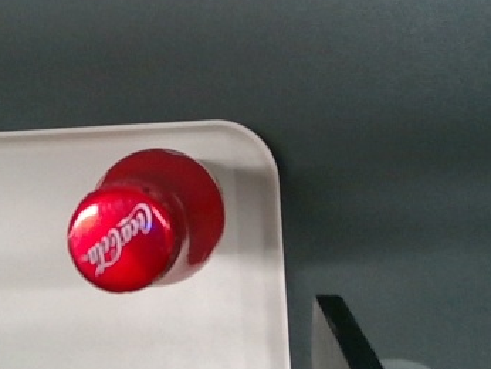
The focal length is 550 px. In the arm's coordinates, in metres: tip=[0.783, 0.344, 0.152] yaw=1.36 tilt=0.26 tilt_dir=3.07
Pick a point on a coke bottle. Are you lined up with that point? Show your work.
Coke bottle: pixel (144, 222)
Going straight down, the gripper lands at: (178, 247)
Offset right in the picture ≈ 0.002 m
Offset up in the picture ≈ 0.024 m
Picture right, in the arm's axes = (cos(yaw), sin(yaw)) = (cos(1.36), sin(1.36)) = (0.209, 0.978)
Picture up, in the arm's axes = (-sin(yaw), cos(yaw)) = (-0.978, 0.209)
Move = offset right × picture right + offset up × picture up = 0.002 × (0.209, 0.978) + 0.024 × (-0.978, 0.209) = (-0.023, 0.007) m
Target = tip + move = (0.783, 0.344) + (-0.023, 0.007) = (0.760, 0.351) m
Distance to move = √((-0.023)² + 0.007²) = 0.024 m
Lined up (within 0.02 m)? 0.024 ≥ 0.02, so no
